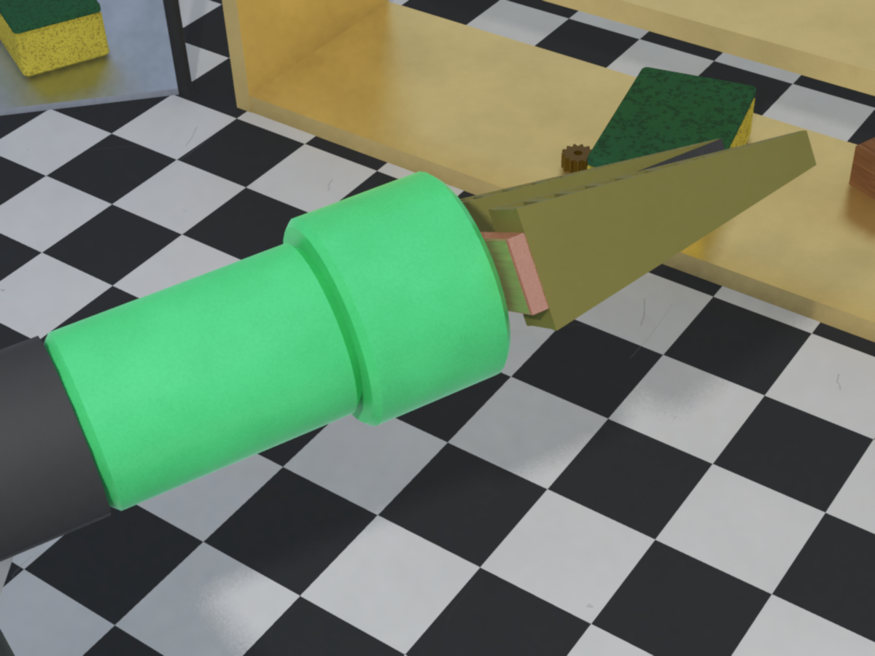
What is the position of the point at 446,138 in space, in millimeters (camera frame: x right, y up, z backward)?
(6, 122, -931)

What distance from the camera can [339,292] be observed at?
1.300 ft

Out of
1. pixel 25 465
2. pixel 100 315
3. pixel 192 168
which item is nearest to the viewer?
pixel 25 465

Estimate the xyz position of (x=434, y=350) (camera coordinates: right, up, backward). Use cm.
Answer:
(-0.1, -0.6, -40.5)

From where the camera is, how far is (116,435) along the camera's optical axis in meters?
0.380

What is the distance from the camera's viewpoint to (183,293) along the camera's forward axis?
40.0cm

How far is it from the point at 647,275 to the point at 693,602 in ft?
0.786

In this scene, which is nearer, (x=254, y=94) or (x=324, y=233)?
(x=324, y=233)

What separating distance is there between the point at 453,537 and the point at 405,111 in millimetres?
365

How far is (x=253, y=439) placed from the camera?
0.401m

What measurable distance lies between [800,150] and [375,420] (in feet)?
0.507

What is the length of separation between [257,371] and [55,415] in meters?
0.054

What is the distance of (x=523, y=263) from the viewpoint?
0.396 meters

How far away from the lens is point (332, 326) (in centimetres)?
39.8

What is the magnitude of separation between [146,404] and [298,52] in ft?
2.170

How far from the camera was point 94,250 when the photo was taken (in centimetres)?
87.3

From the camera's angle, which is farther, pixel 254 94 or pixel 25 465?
pixel 254 94

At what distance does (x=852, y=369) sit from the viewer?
77.0 centimetres

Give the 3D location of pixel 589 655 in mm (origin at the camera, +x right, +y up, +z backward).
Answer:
(67, -144, -633)

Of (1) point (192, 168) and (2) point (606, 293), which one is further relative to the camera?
(1) point (192, 168)

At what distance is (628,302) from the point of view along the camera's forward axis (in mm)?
818

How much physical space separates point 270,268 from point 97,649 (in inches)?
12.09

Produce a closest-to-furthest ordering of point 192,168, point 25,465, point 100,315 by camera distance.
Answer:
point 25,465, point 100,315, point 192,168
